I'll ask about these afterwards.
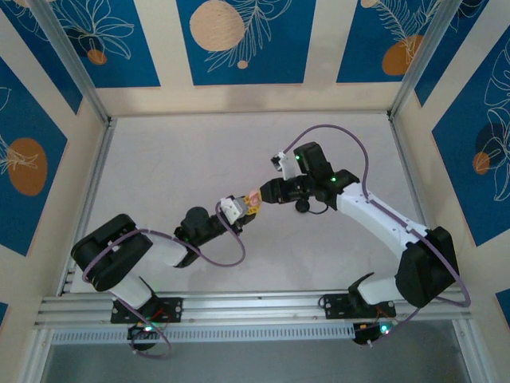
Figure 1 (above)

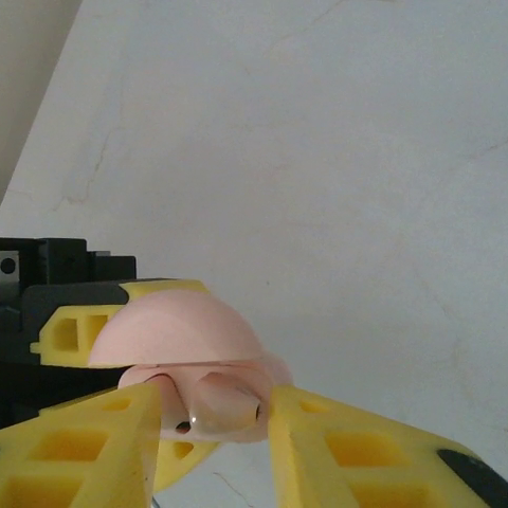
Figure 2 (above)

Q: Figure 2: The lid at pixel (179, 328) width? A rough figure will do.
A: Close to 18 mm.
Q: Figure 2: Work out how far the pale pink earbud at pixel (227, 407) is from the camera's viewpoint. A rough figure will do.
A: It's roughly 90 mm from the lens.
